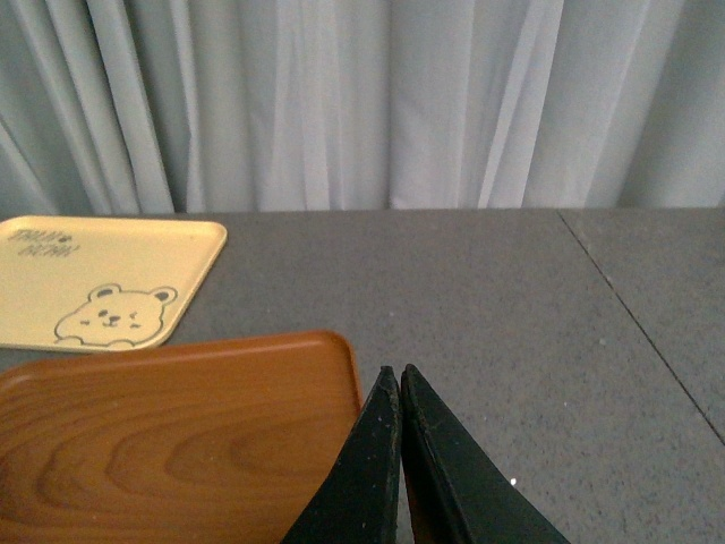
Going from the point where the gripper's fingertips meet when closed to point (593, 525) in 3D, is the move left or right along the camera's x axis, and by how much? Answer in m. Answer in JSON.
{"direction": "right", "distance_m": 0.140}

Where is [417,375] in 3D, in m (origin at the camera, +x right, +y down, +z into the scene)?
(0.011, 0.021, 0.094)

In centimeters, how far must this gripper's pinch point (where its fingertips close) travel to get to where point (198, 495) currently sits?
26.6

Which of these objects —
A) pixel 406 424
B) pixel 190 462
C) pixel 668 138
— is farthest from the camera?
pixel 668 138

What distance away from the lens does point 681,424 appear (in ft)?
1.141

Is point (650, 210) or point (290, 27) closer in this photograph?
point (290, 27)

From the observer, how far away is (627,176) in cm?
64.3

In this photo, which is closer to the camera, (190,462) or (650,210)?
(190,462)

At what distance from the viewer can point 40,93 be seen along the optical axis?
1.772 ft

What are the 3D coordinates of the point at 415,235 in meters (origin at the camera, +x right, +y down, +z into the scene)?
(0.067, -0.054, 0.582)

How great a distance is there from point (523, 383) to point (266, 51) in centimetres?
43.3

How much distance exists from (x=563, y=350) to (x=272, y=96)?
0.417 m

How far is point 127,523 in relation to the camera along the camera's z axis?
288mm

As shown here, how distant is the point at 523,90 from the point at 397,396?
51.9cm

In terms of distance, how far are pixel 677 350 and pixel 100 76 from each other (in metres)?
0.680

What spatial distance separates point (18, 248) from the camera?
554 millimetres

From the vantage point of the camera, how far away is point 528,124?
1.775 ft

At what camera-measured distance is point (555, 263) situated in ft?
1.729

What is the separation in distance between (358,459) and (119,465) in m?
0.323

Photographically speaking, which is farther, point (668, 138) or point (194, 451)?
point (668, 138)

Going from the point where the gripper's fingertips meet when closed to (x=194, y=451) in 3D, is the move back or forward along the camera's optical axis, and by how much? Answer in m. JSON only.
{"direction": "forward", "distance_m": 0.228}

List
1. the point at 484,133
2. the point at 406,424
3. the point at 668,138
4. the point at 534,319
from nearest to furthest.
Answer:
the point at 406,424
the point at 534,319
the point at 484,133
the point at 668,138

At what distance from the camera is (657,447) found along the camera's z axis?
332 mm

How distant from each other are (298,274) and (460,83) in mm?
281

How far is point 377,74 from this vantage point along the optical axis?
536mm

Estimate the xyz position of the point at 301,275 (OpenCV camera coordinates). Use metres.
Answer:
(-0.068, -0.001, 0.508)

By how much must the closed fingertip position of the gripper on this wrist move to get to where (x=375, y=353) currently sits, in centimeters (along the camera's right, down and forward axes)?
(0.4, 4.6, 31.1)
